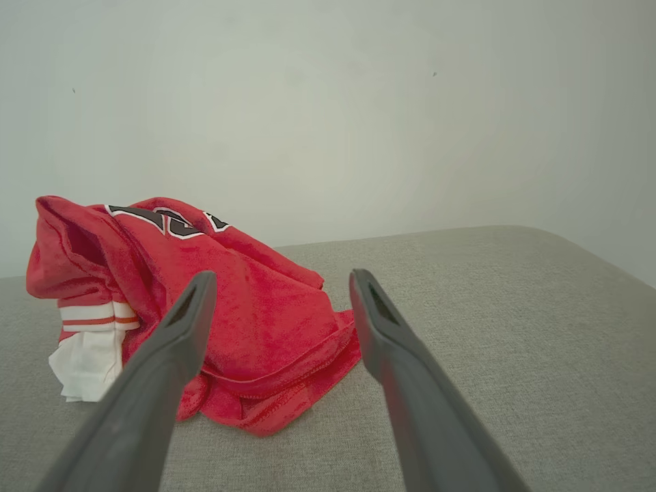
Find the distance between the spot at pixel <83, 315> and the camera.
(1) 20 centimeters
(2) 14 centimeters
1
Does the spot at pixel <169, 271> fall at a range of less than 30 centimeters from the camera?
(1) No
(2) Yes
2
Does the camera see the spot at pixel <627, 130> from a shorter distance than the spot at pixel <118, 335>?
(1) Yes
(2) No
2
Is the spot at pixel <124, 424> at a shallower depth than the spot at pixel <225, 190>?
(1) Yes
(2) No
1
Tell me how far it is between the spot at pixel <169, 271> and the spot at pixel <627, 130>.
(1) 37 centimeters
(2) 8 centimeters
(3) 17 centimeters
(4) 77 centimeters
4
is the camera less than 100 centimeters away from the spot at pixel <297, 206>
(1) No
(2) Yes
2
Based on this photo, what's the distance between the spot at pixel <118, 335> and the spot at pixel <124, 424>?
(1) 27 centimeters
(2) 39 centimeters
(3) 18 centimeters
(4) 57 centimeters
3
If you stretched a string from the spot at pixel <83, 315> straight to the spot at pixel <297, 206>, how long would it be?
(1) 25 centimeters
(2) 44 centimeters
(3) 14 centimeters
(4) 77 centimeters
2
